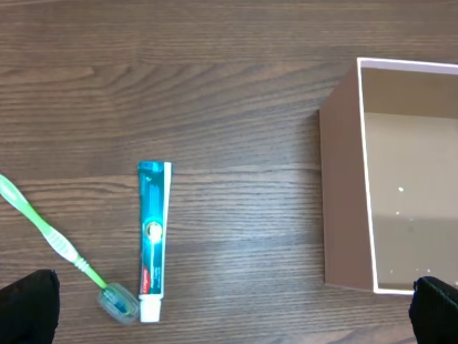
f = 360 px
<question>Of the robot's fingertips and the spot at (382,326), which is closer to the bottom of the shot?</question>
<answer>the spot at (382,326)</answer>
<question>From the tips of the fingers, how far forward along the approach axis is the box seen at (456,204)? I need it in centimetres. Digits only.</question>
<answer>25.0</answer>
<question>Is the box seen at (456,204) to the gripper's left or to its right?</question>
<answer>right</answer>
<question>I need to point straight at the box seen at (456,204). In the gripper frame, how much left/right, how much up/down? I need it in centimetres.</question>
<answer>right by 23.2, down by 13.7</answer>
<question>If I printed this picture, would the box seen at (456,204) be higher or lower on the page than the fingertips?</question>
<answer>higher</answer>
